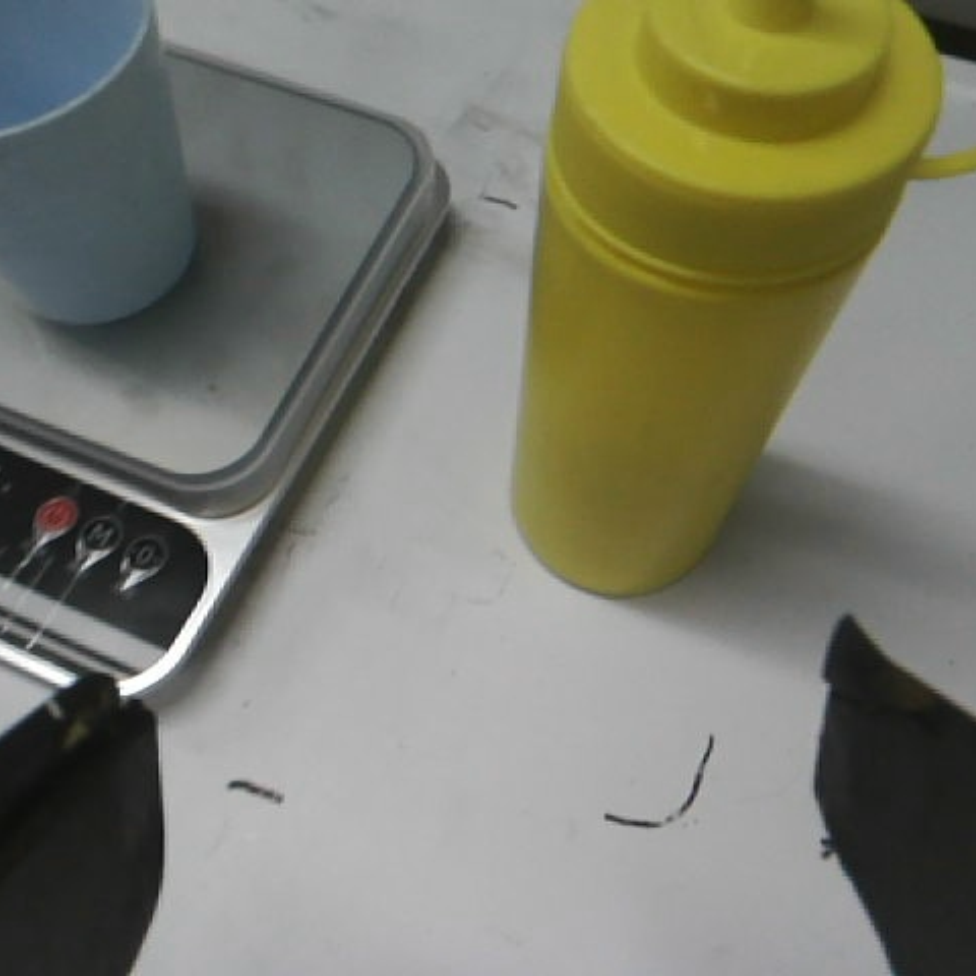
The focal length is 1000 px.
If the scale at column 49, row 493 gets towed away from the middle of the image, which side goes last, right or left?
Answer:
right
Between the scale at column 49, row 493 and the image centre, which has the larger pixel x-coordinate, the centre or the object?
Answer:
the centre
